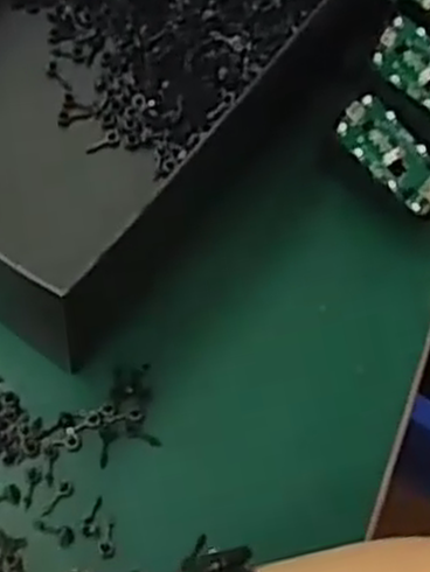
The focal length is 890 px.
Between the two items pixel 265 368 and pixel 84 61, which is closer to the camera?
pixel 265 368

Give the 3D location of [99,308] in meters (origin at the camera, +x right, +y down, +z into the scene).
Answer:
(-0.052, 0.010, 0.396)

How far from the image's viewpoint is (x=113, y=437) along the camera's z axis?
14.99 inches

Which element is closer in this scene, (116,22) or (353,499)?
(353,499)

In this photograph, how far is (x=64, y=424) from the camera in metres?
0.379

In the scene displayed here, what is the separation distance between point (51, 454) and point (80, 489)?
0.019 meters

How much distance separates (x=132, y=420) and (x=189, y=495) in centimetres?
4.1

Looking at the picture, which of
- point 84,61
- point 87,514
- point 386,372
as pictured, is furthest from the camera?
point 84,61

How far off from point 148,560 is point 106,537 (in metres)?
0.020

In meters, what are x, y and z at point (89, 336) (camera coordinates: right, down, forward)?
(-0.056, 0.023, 0.393)

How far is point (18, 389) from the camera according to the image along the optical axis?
1.258 feet

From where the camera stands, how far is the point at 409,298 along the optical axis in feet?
1.395

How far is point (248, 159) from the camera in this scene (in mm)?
431

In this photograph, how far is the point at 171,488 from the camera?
37.7 centimetres

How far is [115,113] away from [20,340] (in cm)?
12.4

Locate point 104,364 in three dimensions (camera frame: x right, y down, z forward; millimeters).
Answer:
(-49, 35, 392)

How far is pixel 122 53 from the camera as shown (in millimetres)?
449

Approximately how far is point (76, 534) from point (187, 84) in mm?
220

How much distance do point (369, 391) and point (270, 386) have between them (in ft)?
0.150

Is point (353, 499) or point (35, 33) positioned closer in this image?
point (353, 499)

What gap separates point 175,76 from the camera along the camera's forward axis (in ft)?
1.445

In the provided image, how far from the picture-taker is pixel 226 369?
399 mm

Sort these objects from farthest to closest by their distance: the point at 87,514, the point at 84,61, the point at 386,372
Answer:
the point at 84,61 → the point at 386,372 → the point at 87,514
